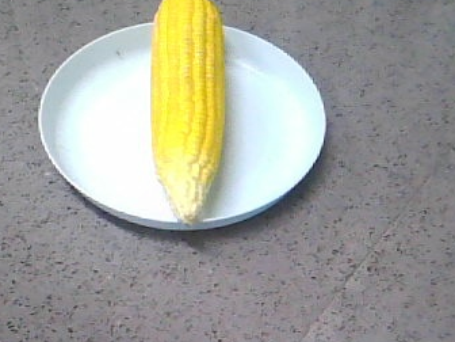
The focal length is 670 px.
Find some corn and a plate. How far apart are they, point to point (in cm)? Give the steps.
Corn: pixel (186, 33), depth ≈ 42.4 cm
Plate: pixel (92, 117), depth ≈ 44.7 cm
Difference across the image ≈ 7.9 cm
Depth difference = 44.7 - 42.4 = 2.3 cm
Total distance = sqrt(difference across the image^2 + depth difference^2) = sqrt(7.9^2 + 2.3^2) = 8.2 cm
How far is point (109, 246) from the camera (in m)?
0.393
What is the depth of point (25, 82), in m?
0.471
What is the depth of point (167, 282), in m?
0.380
